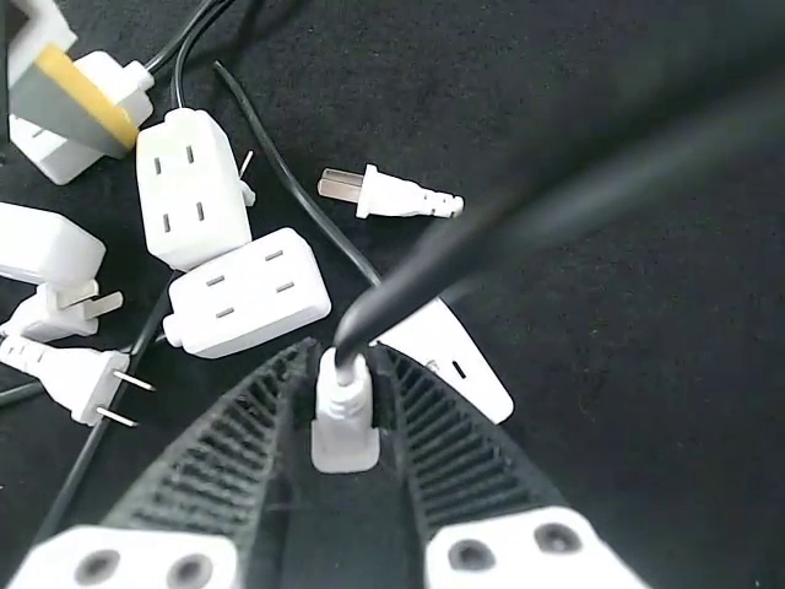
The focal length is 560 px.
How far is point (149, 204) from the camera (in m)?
0.183
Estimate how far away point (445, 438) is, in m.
0.100
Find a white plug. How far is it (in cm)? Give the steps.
Pixel: (340, 435)
Edges: (315, 411), (372, 411)
Size in the image = 372 − 315 = 57 px
Actual size ≈ 1.2 cm
Distance = focal length × actual size / size in the image = 560 × 1.2 / 57 = 11.8 cm
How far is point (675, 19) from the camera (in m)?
0.231
